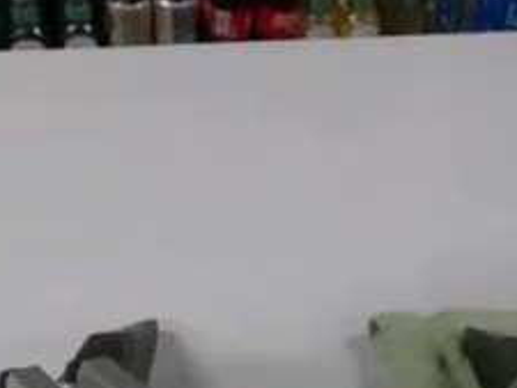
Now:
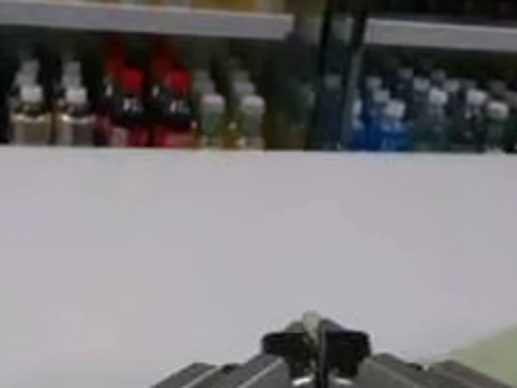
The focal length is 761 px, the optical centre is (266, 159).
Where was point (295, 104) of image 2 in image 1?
out of view
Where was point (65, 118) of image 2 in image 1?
[164, 3]
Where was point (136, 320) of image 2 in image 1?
[318, 270]
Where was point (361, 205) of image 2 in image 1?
out of view
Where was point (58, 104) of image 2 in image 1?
out of view
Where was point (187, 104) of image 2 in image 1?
out of view
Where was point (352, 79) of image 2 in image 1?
out of view
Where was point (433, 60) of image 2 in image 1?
out of view
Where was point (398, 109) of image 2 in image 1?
out of view
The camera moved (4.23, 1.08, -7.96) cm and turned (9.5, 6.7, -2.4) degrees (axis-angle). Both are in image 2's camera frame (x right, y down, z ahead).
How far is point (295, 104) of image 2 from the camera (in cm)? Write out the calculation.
Match in image 1: out of view, so can't triangulate
Depth by eye: about 126.0 cm
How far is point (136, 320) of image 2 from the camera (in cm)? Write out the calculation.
Match in image 1: (318, 270)
Lens distortion: small
With the camera's turn undone = (318, 270) rotated by (-9.5, -6.7, 2.4) degrees = (221, 404)
Shift in x = 221 - 136 = 85 px
Pixels from centre = 221 - 266 = -45 px
Depth = (focal length * move right - pixels from centre * move ahead) / shift = (761 * 4.23 - (-45) * (-7.96)) / 85 = (3219.03 - 358.2) / 85 = 2860.83 / 85 = 33.7 cm
